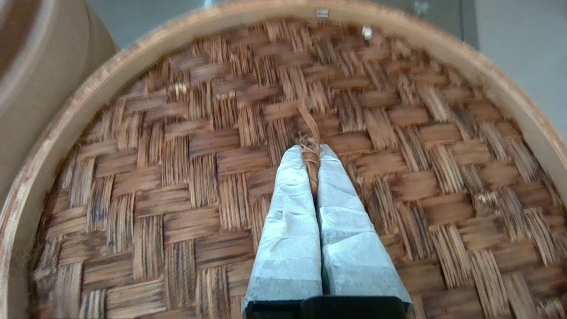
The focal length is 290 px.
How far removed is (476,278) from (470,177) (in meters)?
0.046

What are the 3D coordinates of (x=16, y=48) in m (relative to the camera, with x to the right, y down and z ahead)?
(-0.137, -0.057, 0.144)

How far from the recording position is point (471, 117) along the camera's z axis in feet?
0.497

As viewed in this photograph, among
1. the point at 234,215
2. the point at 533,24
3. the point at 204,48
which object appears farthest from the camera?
the point at 533,24

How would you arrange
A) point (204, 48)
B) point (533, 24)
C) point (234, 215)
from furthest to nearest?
point (533, 24)
point (204, 48)
point (234, 215)

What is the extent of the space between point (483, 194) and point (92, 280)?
178 millimetres

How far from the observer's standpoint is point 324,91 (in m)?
0.158

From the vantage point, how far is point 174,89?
0.162m

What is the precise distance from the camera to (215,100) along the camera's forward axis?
0.514 feet

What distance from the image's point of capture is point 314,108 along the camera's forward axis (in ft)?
0.497

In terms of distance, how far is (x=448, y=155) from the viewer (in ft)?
0.458

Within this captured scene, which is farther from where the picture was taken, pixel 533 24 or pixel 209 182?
pixel 533 24

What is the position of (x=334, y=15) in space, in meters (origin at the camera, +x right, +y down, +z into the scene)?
(0.032, -0.095, 0.185)

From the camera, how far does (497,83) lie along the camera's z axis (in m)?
0.156

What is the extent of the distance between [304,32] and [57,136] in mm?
151

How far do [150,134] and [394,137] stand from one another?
125 millimetres

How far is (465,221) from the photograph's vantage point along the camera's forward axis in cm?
12.5

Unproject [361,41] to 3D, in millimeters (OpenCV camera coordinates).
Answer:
(48, -75, 178)

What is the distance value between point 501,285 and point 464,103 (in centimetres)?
9.3

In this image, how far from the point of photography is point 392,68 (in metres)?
0.167

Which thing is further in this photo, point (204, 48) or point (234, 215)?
point (204, 48)
